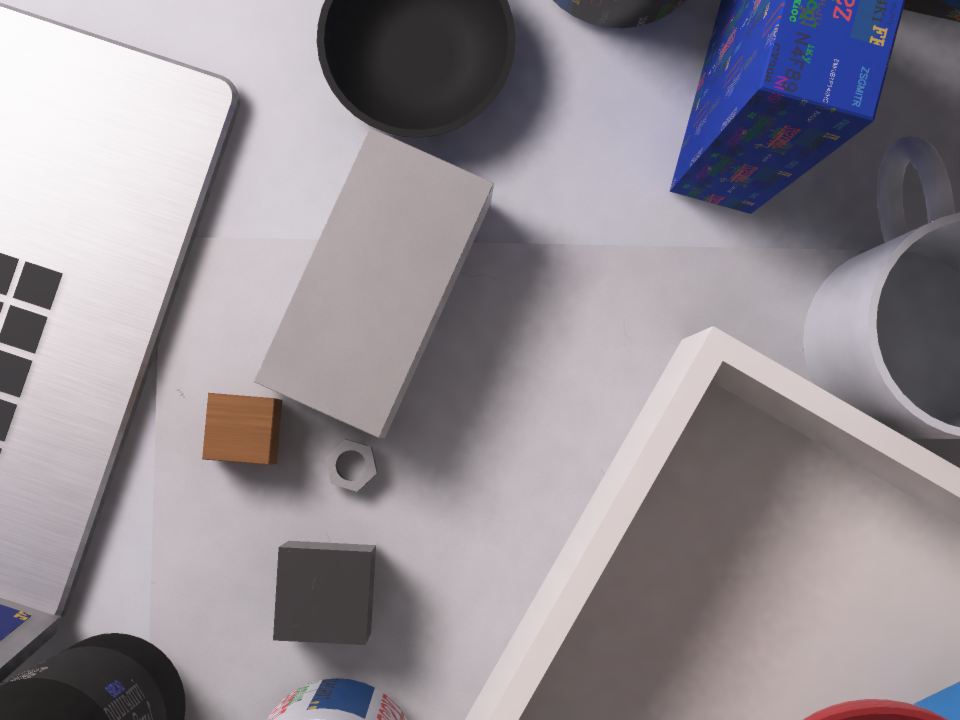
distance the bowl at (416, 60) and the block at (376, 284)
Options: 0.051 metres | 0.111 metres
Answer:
0.111 metres
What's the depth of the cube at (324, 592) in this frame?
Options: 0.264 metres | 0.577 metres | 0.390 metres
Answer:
0.577 metres
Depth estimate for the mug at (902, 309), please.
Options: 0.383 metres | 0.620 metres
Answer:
0.620 metres
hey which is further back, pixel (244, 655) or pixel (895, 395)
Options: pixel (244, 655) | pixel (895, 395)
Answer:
pixel (244, 655)
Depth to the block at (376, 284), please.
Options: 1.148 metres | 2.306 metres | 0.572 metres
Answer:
0.572 metres
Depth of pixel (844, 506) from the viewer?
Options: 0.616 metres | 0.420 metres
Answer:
0.616 metres
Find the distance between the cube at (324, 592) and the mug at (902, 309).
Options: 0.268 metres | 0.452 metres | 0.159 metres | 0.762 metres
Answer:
0.268 metres
